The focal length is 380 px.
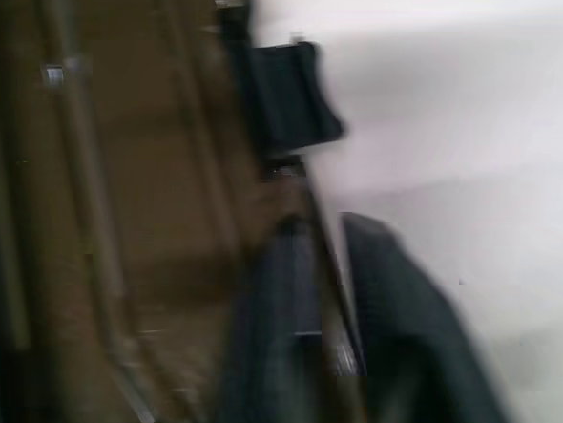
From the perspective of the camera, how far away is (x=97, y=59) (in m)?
0.10

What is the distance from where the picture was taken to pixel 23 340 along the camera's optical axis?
0.08 meters

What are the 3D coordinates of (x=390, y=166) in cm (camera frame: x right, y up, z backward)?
(3.3, 1.3, -11.3)

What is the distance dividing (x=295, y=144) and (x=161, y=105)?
38mm

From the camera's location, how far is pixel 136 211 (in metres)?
0.09

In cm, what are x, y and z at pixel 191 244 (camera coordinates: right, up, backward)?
(-2.3, -0.8, -9.4)

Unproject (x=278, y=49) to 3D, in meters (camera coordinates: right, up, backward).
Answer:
(-0.001, 0.044, -0.102)

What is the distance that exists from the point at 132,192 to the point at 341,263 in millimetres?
56

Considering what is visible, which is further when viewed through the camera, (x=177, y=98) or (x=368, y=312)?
(x=177, y=98)

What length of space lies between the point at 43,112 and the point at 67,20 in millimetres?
28

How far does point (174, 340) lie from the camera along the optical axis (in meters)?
0.09

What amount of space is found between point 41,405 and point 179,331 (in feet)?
0.11

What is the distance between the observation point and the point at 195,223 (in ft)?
0.31

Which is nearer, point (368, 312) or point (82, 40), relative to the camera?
point (368, 312)

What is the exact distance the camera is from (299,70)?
0.10m

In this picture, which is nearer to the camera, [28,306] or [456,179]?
[28,306]

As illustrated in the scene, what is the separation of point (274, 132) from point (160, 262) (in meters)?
0.04

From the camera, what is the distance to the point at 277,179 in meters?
0.10

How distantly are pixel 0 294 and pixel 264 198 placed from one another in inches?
2.63

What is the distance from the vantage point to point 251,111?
0.330ft

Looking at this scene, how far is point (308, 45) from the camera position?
10.2cm
